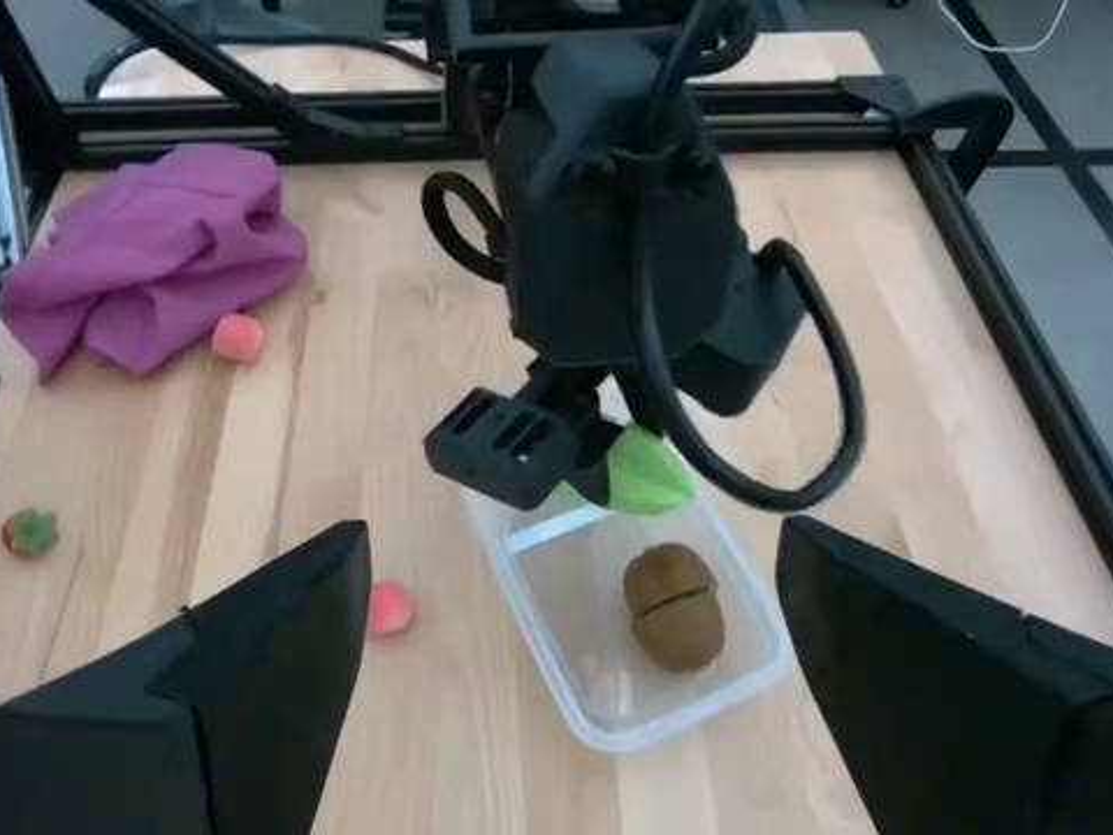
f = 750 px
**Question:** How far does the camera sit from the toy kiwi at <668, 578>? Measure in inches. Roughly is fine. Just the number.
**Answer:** 15

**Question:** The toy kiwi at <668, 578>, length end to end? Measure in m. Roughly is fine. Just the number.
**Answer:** 0.06

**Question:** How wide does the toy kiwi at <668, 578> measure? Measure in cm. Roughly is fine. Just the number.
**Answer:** 4

